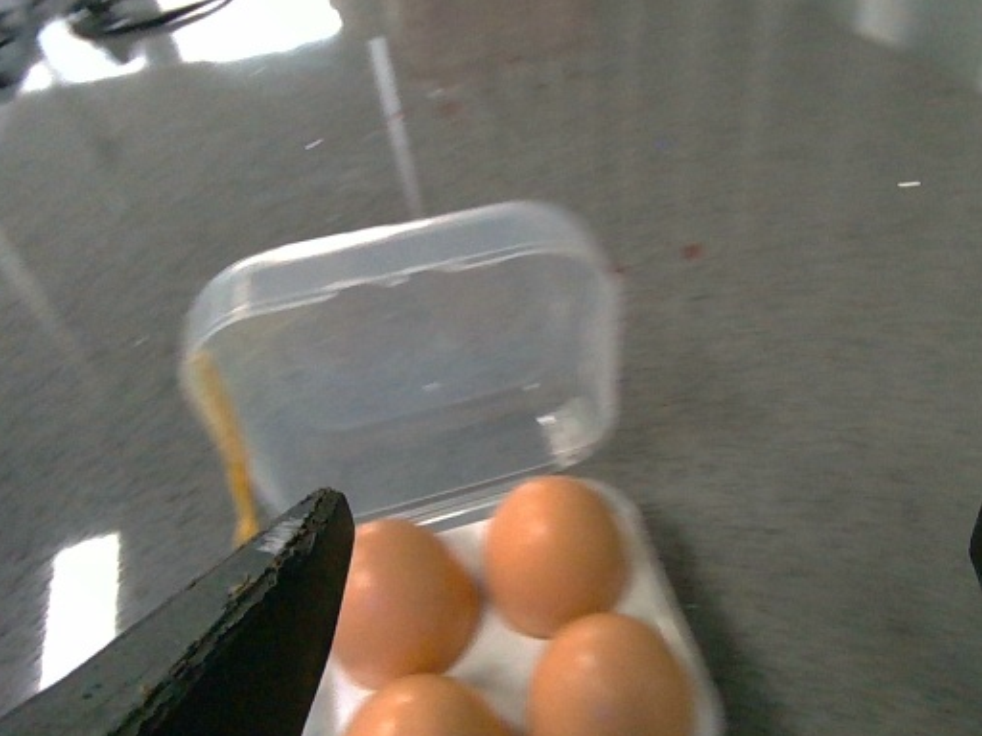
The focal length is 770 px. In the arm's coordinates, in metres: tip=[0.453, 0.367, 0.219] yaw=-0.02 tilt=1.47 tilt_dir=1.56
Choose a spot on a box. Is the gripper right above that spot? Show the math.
Box: pixel (674, 637)
Where the gripper would land: below the picture
Error right in the picture ≈ 0.009 m
Error up in the picture ≈ 0.045 m
Picture right, in the arm's axes = (cos(yaw), sin(yaw)) = (cos(-0.02), sin(-0.02)) = (1.000, -0.020)
Picture up, in the arm's axes = (-sin(yaw), cos(yaw)) = (0.020, 1.000)
Move = error right × picture right + error up × picture up = 0.009 × (1.000, -0.020) + 0.045 × (0.020, 1.000) = (0.010, 0.045) m
Target = tip + move = (0.453, 0.367) + (0.010, 0.045) = (0.463, 0.412) m
Length of the move = √(0.010² + 0.045²) = 0.046 m
Lined up (within 0.02 m)? 0.046 ≥ 0.02, so no
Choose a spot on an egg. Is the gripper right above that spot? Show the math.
Egg: pixel (607, 702)
Where the gripper would land: below the picture
Error right in the picture ≈ -0.007 m
Error up in the picture ≈ 0.021 m
Picture right, in the arm's axes = (cos(yaw), sin(yaw)) = (cos(-0.02), sin(-0.02)) = (1.000, -0.020)
Picture up, in the arm's axes = (-sin(yaw), cos(yaw)) = (0.020, 1.000)
Move = error right × picture right + error up × picture up = -0.007 × (1.000, -0.020) + 0.021 × (0.020, 1.000) = (-0.007, 0.021) m
Target = tip + move = (0.453, 0.367) + (-0.007, 0.021) = (0.446, 0.388) m
Length of the move = √((-0.007)² + 0.021²) = 0.022 m
Lined up (within 0.02 m)? 0.022 ≥ 0.02, so no
